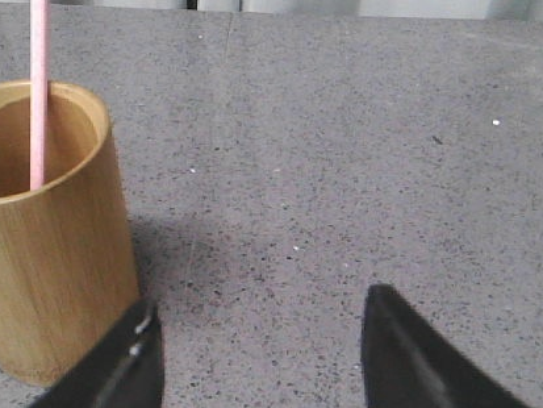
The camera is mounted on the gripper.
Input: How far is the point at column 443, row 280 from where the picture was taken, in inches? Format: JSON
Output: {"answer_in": 15.1}
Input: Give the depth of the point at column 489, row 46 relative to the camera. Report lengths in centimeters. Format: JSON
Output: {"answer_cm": 57.8}
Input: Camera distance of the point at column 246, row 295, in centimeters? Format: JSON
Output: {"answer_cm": 37.0}
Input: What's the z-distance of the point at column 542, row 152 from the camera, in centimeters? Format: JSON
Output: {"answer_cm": 47.2}
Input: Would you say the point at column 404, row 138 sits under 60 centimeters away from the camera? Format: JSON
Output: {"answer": true}
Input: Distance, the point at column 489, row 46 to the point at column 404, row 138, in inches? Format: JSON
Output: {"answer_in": 6.5}
